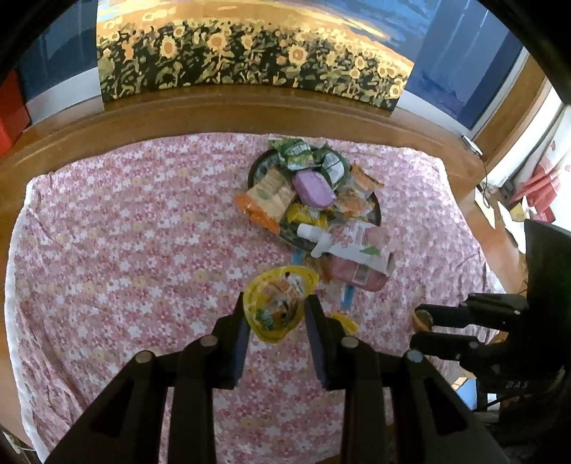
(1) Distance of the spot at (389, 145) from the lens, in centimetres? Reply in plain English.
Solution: The spot at (389, 145) has a depth from the camera of 34.6 cm.
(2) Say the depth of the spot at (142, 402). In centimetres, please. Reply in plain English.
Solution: In this image, the depth of the spot at (142, 402) is roughly 4.3 cm.
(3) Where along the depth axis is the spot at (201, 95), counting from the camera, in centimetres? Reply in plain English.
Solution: Seen from the camera, the spot at (201, 95) lies at a depth of 21.8 cm.
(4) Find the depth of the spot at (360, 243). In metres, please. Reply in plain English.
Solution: The camera sees the spot at (360, 243) at a depth of 0.187 m.
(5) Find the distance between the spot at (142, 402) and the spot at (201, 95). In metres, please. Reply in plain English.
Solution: The distance of the spot at (142, 402) from the spot at (201, 95) is about 0.298 m.
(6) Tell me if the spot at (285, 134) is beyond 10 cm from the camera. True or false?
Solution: True
